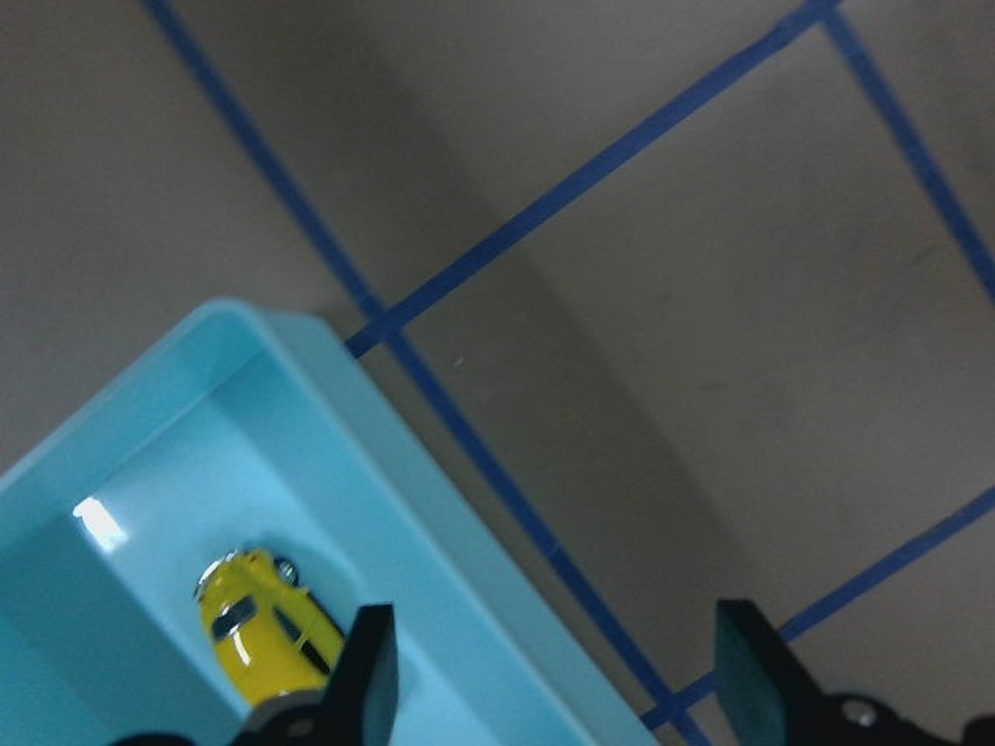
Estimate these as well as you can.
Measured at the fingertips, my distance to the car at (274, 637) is 20 cm.
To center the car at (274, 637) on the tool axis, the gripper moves 11 cm to the left and 7 cm down.
